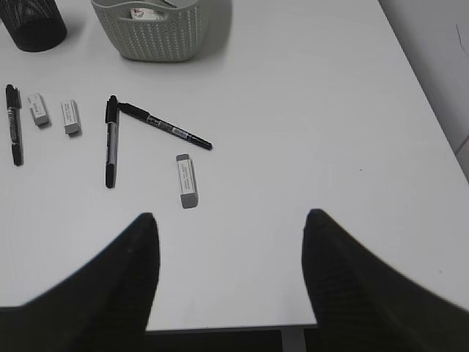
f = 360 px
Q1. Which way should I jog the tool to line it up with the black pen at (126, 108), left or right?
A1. Left!

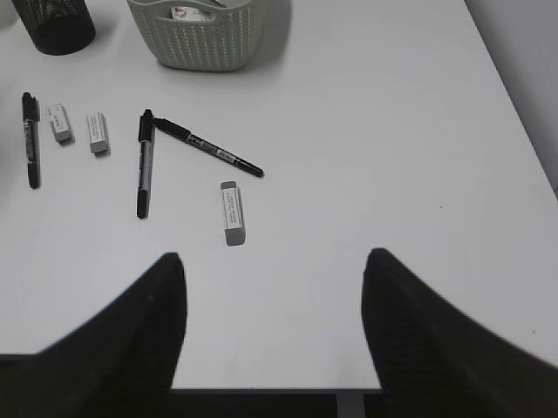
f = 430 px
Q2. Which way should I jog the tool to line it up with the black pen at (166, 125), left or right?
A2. Left!

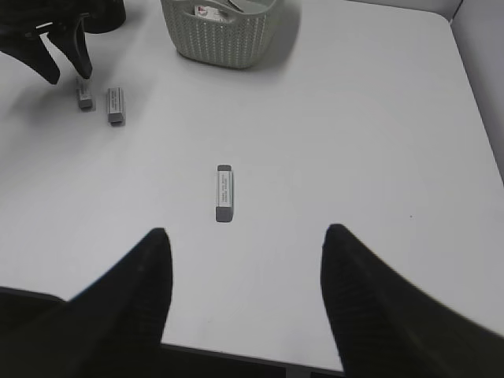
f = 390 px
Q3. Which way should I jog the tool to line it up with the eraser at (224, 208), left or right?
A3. Left!

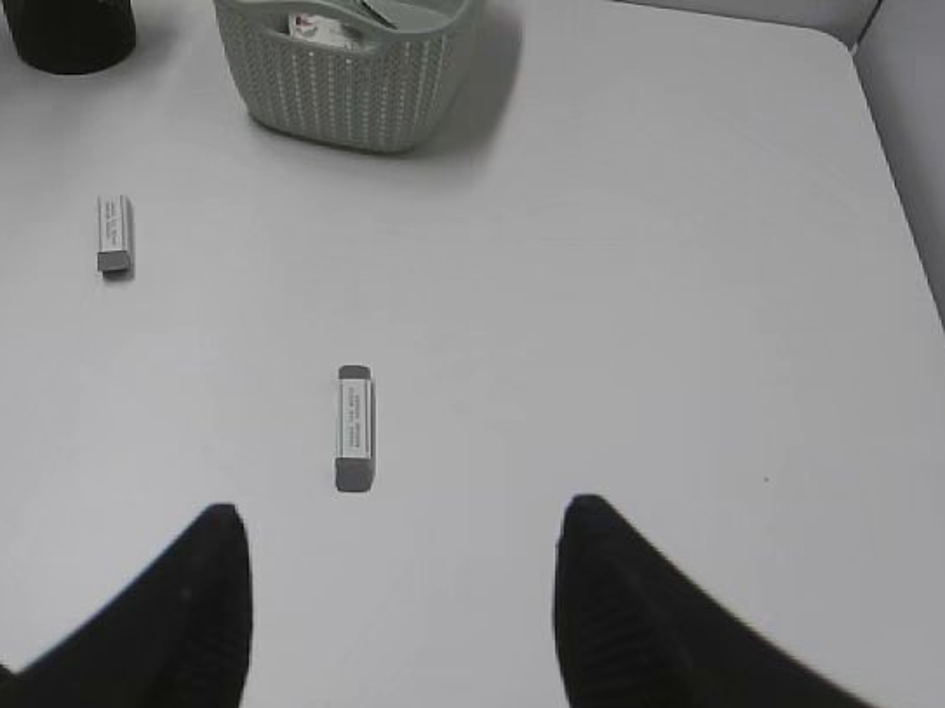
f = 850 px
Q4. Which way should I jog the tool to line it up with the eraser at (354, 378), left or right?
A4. Left!

